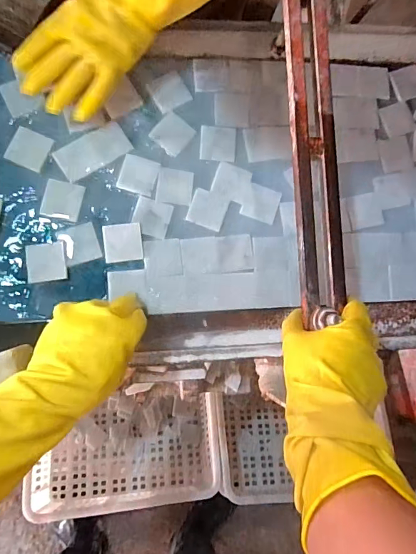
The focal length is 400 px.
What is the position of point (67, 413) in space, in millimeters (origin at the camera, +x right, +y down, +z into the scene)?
(-136, 132, 394)

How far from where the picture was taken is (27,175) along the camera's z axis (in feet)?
1.75

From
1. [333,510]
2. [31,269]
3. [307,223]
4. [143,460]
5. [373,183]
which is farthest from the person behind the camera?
[143,460]

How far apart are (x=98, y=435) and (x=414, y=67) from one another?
105.0 cm

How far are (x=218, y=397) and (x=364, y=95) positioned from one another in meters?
0.72

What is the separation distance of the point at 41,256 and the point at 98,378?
0.20 m

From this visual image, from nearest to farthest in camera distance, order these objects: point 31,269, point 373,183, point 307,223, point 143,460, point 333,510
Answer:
point 333,510
point 307,223
point 31,269
point 373,183
point 143,460

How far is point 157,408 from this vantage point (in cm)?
110.0

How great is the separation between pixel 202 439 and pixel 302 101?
909 mm

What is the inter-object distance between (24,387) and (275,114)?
46.7 centimetres

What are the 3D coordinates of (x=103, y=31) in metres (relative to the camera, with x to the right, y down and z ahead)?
(-0.117, -0.275, 0.448)

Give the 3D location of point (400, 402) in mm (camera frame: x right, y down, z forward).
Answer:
(553, 360, 1152)

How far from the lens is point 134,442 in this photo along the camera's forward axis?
1070mm

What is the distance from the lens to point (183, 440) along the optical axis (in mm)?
1085

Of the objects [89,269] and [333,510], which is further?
[89,269]

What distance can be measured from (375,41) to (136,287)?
0.49 m

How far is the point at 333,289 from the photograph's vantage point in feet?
1.44

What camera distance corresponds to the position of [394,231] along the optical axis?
56.9cm

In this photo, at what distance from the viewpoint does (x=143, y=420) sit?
108.8 centimetres

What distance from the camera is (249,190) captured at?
1.833 feet

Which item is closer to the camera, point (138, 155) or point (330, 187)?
point (330, 187)

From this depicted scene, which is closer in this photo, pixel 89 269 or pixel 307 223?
pixel 307 223

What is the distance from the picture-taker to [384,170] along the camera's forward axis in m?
0.58
